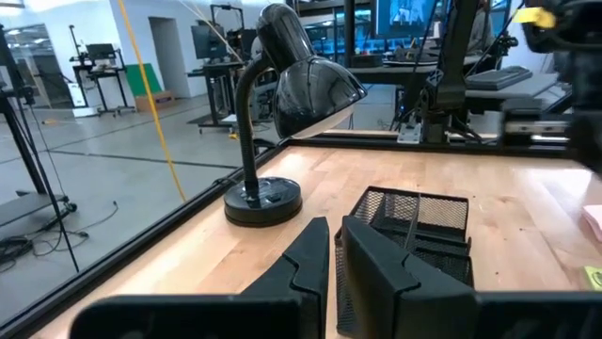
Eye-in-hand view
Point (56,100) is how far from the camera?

Its depth is about 5222 mm.

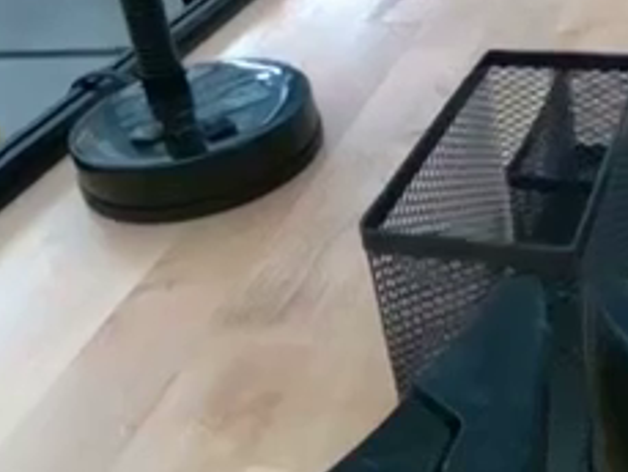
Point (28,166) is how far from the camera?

Its depth is about 505 mm.

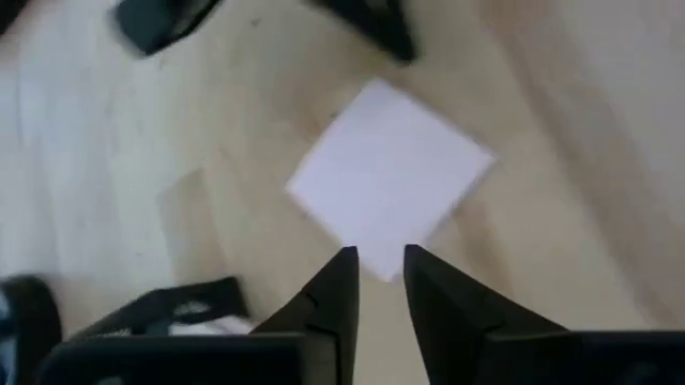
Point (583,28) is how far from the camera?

Its depth is about 132 mm.

